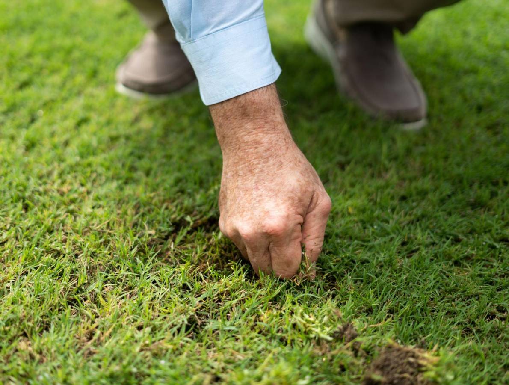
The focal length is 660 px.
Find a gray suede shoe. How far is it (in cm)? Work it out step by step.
Position in the image: (156, 67)
Opposite edges: (119, 92), (181, 50)
Span in pixels = √((181 − 119)² + (92 − 50)²) = 75 px
Real span ≈ 11.0 cm
Distance = focal length × real span / span in pixels = 660 × 11.0 / 75 = 96.8 cm
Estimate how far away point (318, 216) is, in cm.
65.7
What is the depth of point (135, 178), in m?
0.803
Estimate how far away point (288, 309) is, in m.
0.641
